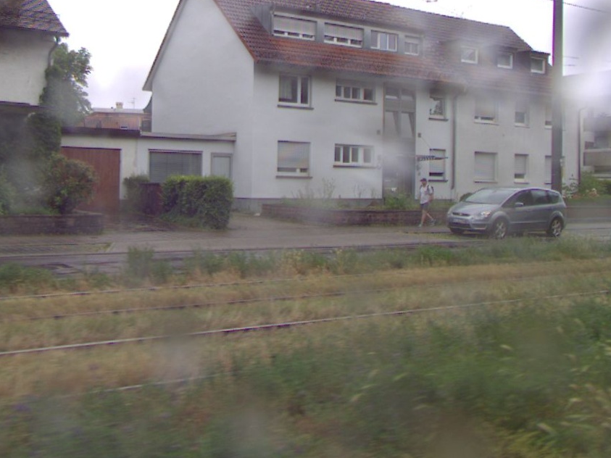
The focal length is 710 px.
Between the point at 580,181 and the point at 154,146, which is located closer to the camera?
the point at 154,146

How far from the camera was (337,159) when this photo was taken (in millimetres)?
32116

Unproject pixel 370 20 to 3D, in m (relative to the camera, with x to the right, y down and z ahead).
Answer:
(2.99, -9.44, 33.91)

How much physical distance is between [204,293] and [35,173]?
51.7 feet

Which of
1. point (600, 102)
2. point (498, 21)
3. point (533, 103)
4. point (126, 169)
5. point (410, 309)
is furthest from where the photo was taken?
point (600, 102)

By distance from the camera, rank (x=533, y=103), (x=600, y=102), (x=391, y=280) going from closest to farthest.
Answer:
(x=391, y=280)
(x=533, y=103)
(x=600, y=102)

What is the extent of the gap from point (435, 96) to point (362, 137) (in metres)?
5.54

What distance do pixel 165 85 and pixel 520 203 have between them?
58.9 ft

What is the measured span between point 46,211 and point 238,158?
11978 mm

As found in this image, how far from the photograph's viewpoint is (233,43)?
29.8 metres

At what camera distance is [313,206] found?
1025 inches

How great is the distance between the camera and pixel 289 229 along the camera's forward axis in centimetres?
2132

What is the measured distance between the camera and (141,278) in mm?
10729

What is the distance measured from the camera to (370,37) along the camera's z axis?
120 ft

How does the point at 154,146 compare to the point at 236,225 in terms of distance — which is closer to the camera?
the point at 236,225

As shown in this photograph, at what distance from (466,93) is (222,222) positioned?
1906 centimetres

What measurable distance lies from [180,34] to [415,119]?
1188cm

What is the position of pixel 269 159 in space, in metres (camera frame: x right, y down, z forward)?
(-1.52, -2.79, 29.87)

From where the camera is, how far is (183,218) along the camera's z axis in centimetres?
2268

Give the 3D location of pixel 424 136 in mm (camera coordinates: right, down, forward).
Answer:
(5591, -4293, 35444)

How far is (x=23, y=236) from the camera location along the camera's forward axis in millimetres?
18147

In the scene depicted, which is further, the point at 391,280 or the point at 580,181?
the point at 580,181

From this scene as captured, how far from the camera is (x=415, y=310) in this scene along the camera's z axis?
8.97m
